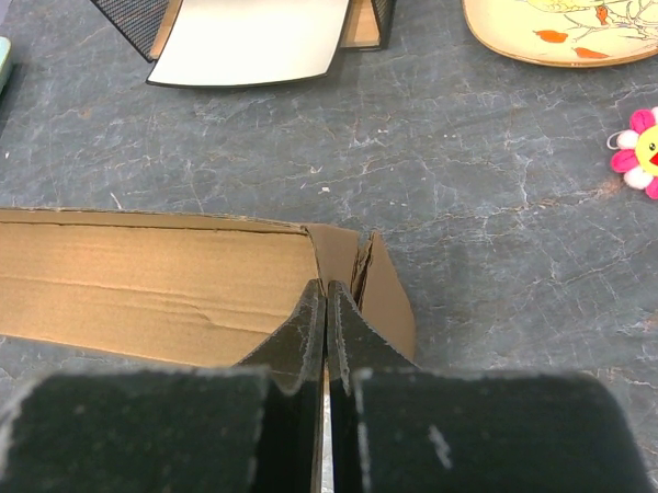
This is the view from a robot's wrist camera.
From the middle of the image, which direction, right or left, should a sideways sweep go so that it meets the flower toy on its way to the border?
right

Does moving the flower toy to the image centre require decreasing its x-coordinate?
yes

